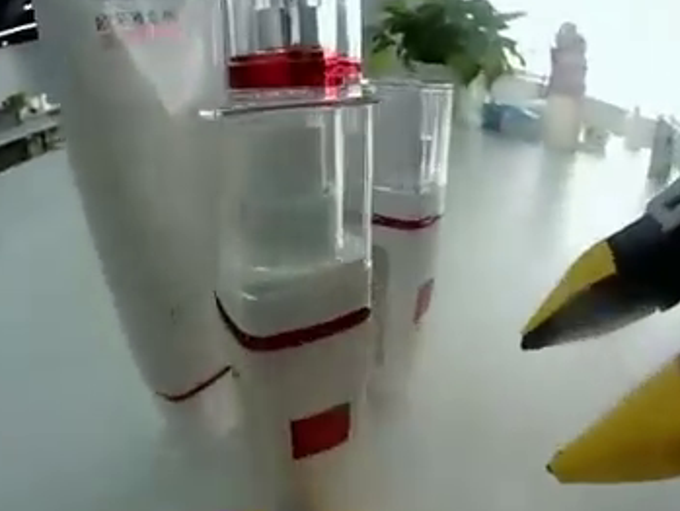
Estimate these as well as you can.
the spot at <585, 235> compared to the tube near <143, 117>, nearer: the tube near <143, 117>
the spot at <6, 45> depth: 323cm
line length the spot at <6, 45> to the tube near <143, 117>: 559cm
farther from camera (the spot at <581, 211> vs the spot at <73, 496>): the spot at <581, 211>
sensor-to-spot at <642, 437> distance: 7cm
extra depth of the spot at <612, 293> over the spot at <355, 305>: 4cm
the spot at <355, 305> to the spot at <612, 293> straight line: 10cm
